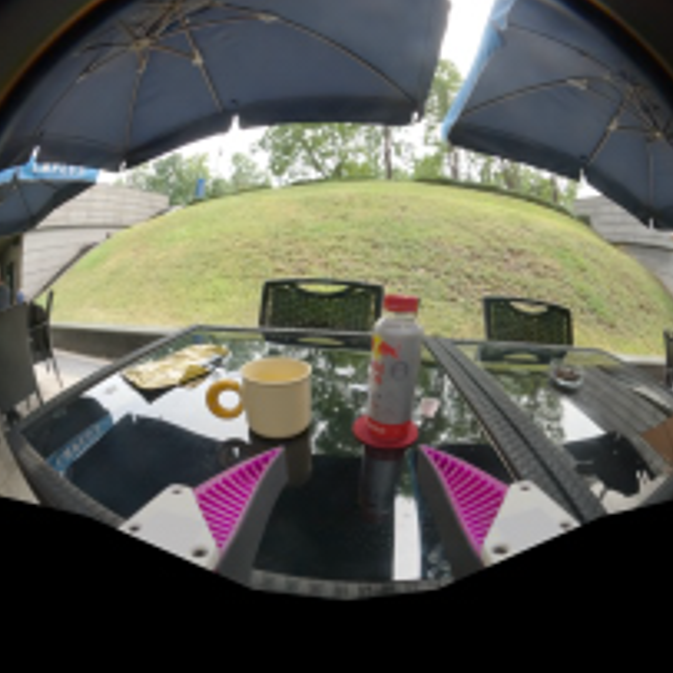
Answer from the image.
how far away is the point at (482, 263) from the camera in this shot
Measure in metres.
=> It's about 3.42m away.
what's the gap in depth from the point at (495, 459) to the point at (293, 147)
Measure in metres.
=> Around 3.88m deeper.
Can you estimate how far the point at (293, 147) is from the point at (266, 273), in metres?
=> Looks like 2.51m.
